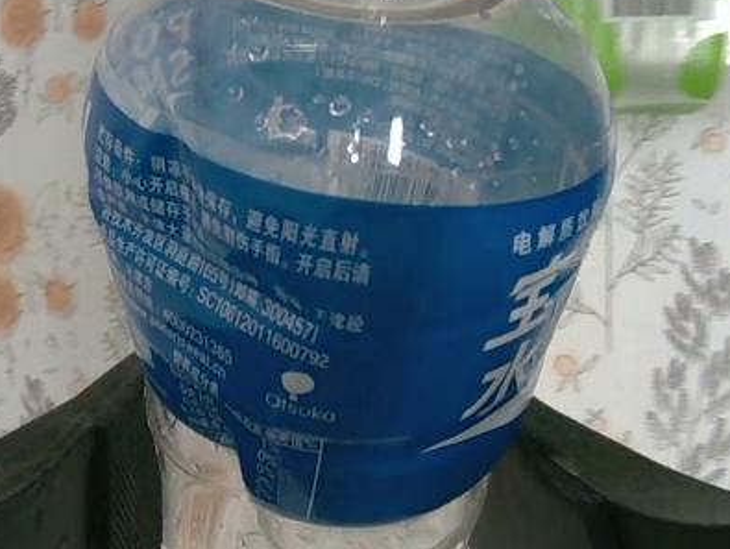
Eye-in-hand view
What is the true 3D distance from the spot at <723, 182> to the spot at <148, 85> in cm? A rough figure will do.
28 cm

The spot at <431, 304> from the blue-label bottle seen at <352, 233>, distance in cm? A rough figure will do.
1 cm

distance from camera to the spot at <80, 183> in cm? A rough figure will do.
35 cm

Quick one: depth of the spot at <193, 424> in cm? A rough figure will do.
9 cm

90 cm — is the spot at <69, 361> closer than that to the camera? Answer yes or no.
yes

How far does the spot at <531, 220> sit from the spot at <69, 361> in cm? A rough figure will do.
34 cm

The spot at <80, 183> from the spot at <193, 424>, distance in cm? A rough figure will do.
30 cm

